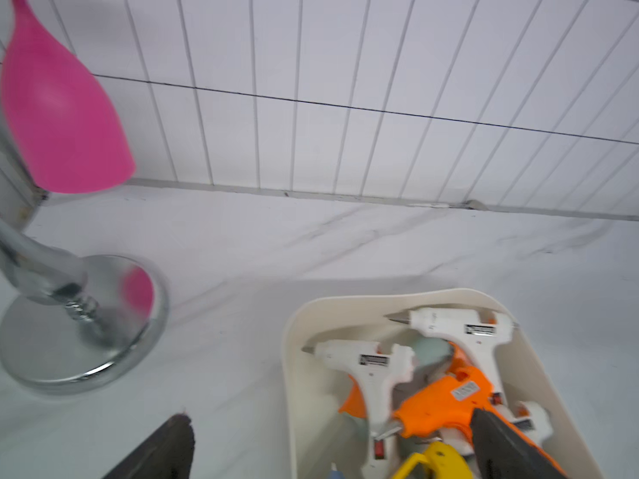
**how far away is the glue gun located at column 377, row 371 from the camera in this shot
Use m.**
0.262 metres

**Whether the glue gun located at column 377, row 371 is to the gripper's right. Return a boolean.**
true

